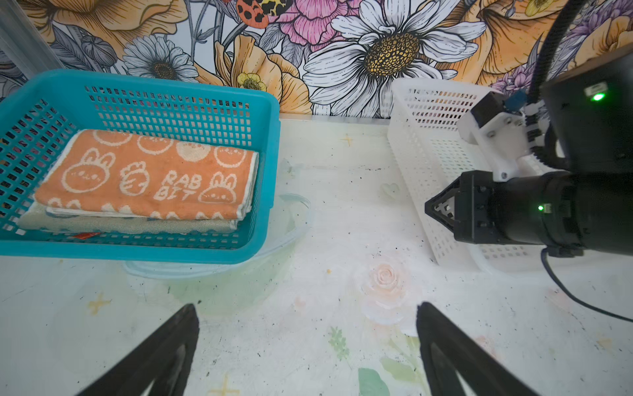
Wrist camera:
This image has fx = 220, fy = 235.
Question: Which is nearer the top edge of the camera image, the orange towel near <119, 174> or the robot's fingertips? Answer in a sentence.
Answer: The orange towel near <119, 174> is closer to the top edge than the robot's fingertips.

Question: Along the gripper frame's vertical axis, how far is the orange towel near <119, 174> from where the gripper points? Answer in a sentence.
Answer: It's 3.4 cm down.

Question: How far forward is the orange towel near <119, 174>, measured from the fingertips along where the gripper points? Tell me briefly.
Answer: About 23.4 cm along the axis.

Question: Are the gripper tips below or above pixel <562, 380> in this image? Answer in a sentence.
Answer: In the image, the gripper tips are above pixel <562, 380>.

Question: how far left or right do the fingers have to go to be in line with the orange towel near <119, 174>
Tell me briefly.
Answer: 26.4 cm left.

